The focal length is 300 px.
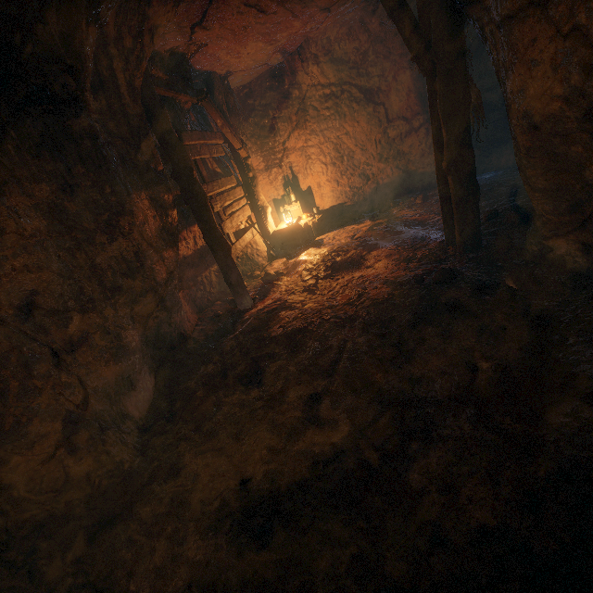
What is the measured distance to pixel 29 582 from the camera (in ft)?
7.51

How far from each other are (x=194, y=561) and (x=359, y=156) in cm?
958

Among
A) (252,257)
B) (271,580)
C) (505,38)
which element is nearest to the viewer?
(271,580)

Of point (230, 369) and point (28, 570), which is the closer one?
point (28, 570)

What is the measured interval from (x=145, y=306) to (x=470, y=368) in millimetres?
4520

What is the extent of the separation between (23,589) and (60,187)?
3.82 metres

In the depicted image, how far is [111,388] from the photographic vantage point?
3574 millimetres

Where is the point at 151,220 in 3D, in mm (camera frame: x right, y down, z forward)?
(-2296, -1196, 4695)

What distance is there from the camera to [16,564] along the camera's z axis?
2.25m

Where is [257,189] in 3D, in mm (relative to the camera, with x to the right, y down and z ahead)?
(-1092, -2966, 8219)

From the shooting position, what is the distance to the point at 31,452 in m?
2.37

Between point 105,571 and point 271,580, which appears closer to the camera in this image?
point 271,580

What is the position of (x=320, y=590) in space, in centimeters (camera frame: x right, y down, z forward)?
(14, 179, 180)

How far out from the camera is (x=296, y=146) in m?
9.09

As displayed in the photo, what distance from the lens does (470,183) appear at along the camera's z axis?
4355 millimetres

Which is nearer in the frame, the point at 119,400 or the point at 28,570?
the point at 28,570

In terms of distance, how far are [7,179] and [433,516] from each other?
4.71 meters

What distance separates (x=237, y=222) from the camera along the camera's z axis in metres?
6.96

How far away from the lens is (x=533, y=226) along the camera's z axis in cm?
398

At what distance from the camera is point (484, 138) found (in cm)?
802

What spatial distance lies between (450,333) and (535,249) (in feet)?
6.64

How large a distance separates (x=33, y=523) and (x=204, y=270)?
4.74 meters

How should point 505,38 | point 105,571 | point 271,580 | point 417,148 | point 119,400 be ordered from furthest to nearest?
point 417,148
point 119,400
point 505,38
point 105,571
point 271,580
